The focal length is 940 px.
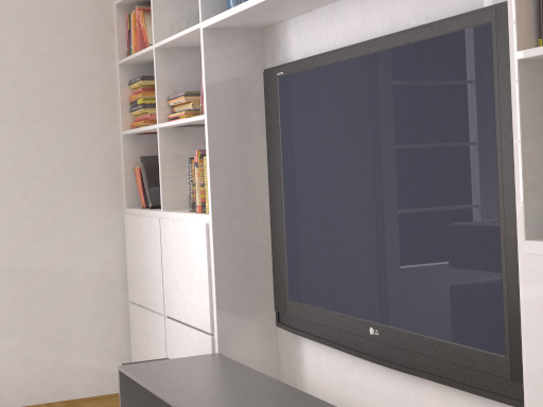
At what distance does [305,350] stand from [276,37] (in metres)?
1.30

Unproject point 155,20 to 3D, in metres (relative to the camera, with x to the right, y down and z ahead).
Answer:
(-0.56, -0.89, 4.54)

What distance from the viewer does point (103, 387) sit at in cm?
516

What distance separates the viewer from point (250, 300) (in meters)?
4.04

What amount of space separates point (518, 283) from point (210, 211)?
1.75m

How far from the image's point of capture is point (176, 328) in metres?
4.44

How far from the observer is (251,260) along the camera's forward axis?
4.04m

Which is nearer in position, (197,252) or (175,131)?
(197,252)

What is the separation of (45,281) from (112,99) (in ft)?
3.48

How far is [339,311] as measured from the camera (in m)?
3.40

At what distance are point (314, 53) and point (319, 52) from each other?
0.14 ft

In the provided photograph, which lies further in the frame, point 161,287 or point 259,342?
point 161,287

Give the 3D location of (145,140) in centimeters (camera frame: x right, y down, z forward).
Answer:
(-70, -35, 523)

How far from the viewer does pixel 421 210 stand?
2.88m

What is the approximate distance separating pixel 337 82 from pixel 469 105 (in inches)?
30.2

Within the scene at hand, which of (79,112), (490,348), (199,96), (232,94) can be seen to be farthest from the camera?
(79,112)

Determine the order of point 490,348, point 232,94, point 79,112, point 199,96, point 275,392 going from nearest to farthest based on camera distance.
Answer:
point 490,348
point 275,392
point 232,94
point 199,96
point 79,112

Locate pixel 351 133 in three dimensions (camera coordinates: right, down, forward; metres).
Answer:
(0.28, -0.24, 3.24)

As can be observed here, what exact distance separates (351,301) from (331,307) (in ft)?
0.52

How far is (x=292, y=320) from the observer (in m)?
3.80

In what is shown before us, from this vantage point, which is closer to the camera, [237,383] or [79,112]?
[237,383]

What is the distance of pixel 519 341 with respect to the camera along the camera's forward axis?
8.19 feet

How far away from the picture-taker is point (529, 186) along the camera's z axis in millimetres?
2143
